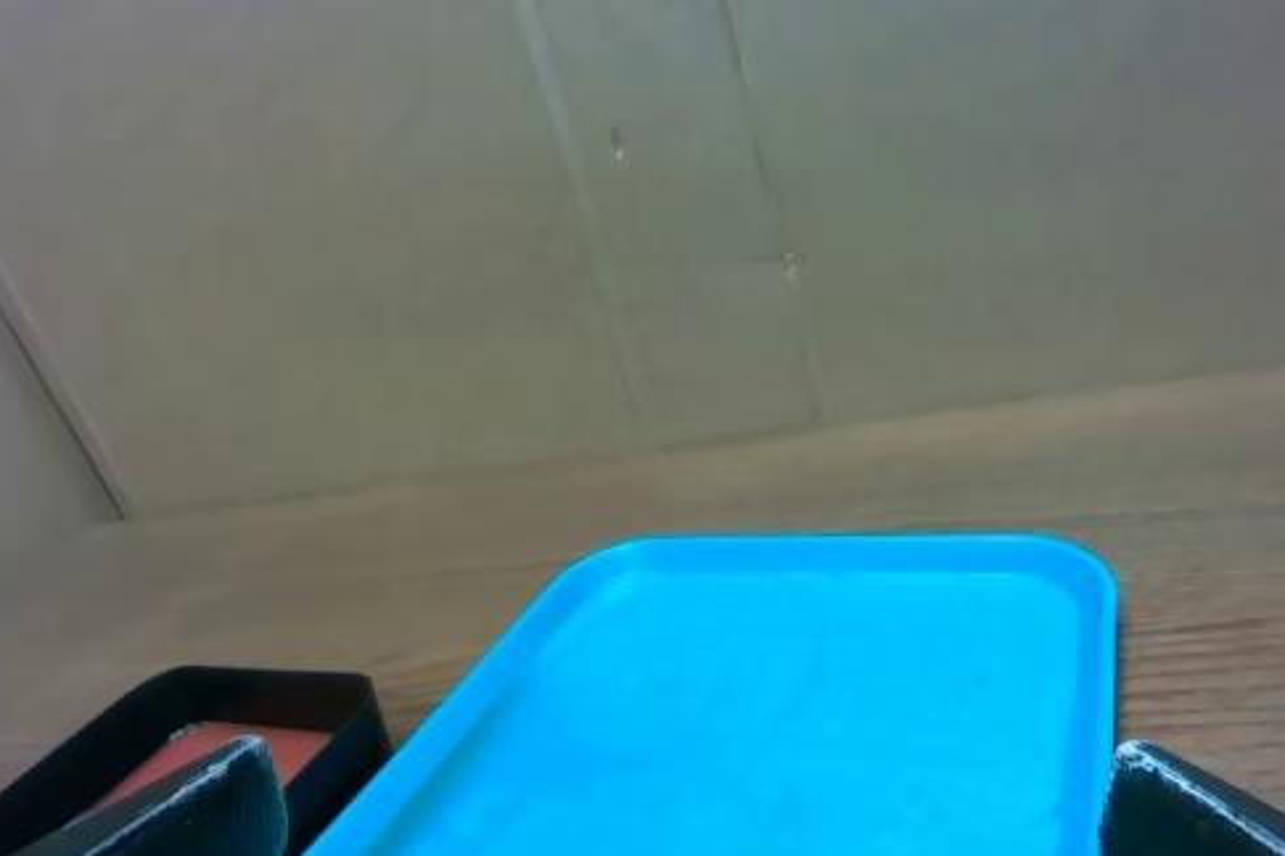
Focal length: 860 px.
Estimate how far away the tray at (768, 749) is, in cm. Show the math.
Physical size ~ 30.3 cm
Edge pixels: (408, 743), (1111, 743)
Apparent size = 1111 - 408 = 703 px
Distance from the camera = focal length * physical size / apparent size = 860 * 30.3 / 703 = 37.1 cm
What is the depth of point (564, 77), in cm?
58.2
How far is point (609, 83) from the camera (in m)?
0.575
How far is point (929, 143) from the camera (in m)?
0.530
